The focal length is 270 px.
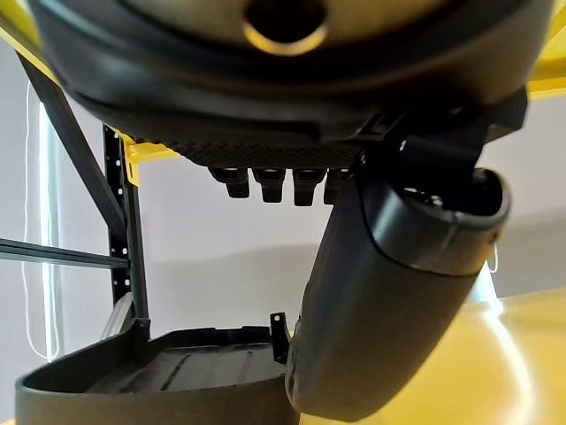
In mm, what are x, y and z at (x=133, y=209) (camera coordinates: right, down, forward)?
(-377, -32, 622)

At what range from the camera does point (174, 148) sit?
7.6 cm

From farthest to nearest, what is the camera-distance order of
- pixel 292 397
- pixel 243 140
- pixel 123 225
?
pixel 123 225, pixel 292 397, pixel 243 140

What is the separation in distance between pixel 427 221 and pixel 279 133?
0.130 ft

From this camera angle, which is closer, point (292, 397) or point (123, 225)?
point (292, 397)

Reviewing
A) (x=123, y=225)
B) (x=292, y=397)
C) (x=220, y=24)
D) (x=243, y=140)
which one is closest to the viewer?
(x=220, y=24)

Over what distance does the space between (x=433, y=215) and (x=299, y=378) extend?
78 millimetres

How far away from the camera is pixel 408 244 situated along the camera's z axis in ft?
0.210

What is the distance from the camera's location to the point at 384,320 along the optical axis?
74 mm

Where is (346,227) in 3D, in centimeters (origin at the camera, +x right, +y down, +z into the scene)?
(1.4, 0.1, 7.4)

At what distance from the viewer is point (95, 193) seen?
0.531 metres

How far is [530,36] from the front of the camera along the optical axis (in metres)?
0.049

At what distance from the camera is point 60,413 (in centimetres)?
13.3

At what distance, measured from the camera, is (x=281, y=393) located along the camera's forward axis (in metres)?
0.140

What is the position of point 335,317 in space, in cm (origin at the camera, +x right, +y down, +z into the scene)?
(1.2, 2.9, 8.2)

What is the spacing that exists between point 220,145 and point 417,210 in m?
0.057

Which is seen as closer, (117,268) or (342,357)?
(342,357)

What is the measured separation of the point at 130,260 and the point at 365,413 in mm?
656

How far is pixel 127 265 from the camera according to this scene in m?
0.607

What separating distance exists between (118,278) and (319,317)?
0.669 m

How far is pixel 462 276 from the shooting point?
0.064m

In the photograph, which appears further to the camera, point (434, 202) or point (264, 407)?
point (264, 407)

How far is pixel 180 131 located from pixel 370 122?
44 millimetres
